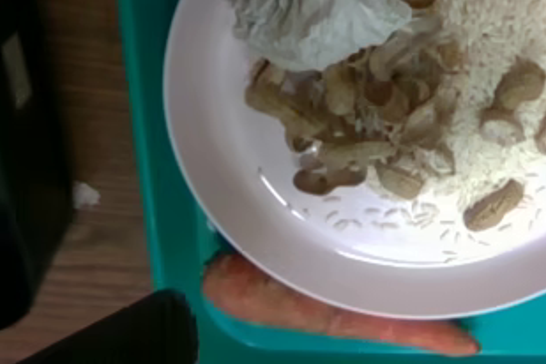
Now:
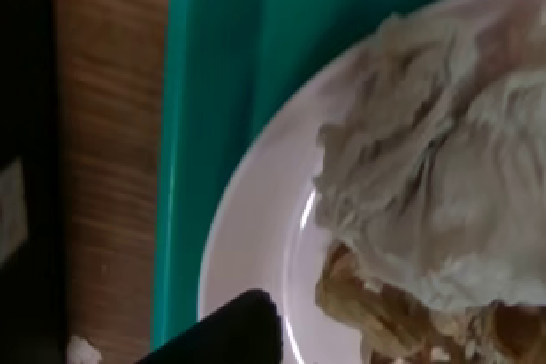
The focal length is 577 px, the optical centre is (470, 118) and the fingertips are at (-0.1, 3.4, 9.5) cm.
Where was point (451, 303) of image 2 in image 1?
[319, 56]
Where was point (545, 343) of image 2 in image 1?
[396, 97]
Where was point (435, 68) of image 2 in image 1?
out of view
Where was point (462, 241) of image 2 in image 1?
[318, 15]
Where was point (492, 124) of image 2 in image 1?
out of view
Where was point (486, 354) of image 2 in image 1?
[368, 125]
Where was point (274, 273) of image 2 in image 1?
[216, 90]
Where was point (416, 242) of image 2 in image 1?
[293, 25]
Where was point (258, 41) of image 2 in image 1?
out of view
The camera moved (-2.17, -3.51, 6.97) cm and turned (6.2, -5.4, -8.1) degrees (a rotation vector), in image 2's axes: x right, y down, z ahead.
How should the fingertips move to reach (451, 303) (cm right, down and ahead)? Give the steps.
Match in image 1: (319, 56)
Lens distortion: small
Corrected for the turn = (319, 56) rotated by (-6.2, 5.4, 8.1) degrees = (382, 103)
Parallax in y = 103 − 303 = -200 px
Pixels from centre = 103 − 118 = -15 px
Depth = (focal length × move down − pixels from centre × move ahead) ÷ parallax = (577 × (-3.51) − (-15) × 6.97) ÷ (-200) = (-2025.27 − (-104.55)) ÷ (-200) = -1920.72 ÷ (-200) = 9.6 cm
Right of the camera = (x − centre x) × depth ÷ focal length = (451 − 470) × 9.6 ÷ 577 = -0.3 cm
Down from the camera = (y − centre y) × depth ÷ focal length = (303 − 118) × 9.6 ÷ 577 = 3.1 cm
From the fingertips = (right, down, depth) − fingertips = (-0.3, 3.1, 9.6) − (-0.1, 3.4, 9.5) = (-0.2, -0.3, 0.1) cm
Is that point where the fingertips would close? yes
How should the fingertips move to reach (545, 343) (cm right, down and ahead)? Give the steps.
Match in image 1: (396, 97)
Lens distortion: small
Corrected for the turn = (396, 97) rotated by (-6.2, 5.4, 8.1) degrees = (450, 153)
Parallax in y = 153 − 343 = -190 px
Pixels from centre = 153 − 118 = 35 px
Depth = (focal length × move down − pixels from centre × move ahead) ÷ parallax = (577 × (-3.51) − 35 × 6.97) ÷ (-190) = (-2025.27 − 243.95) ÷ (-190) = -2269.22 ÷ (-190) = 11.9 cm
Right of the camera = (x − centre x) × depth ÷ focal length = (545 − 470) × 11.9 ÷ 577 = 1.5 cm
Down from the camera = (y − centre y) × depth ÷ focal length = (343 − 118) × 11.9 ÷ 577 = 4.6 cm
From the fingertips = (right, down, depth) − fingertips = (1.5, 4.6, 11.9) − (-0.1, 3.4, 9.5) = (1.6, 1.2, 2.4) cm
Is that point where the fingertips would close? no
